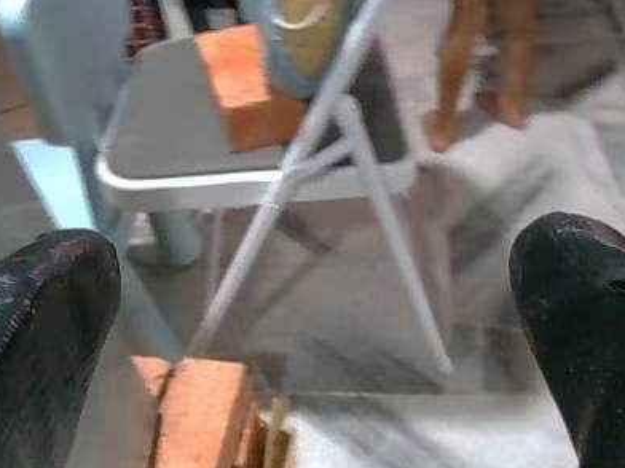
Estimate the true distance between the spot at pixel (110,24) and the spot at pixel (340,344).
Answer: about 57.5 centimetres
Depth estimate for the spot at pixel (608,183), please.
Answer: about 123.6 centimetres
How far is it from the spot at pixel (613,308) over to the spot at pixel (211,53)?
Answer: about 77.5 centimetres
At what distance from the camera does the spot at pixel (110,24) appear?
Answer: about 84.2 centimetres
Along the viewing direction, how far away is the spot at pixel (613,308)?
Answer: about 7.7 centimetres
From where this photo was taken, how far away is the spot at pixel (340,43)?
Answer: about 60.4 centimetres
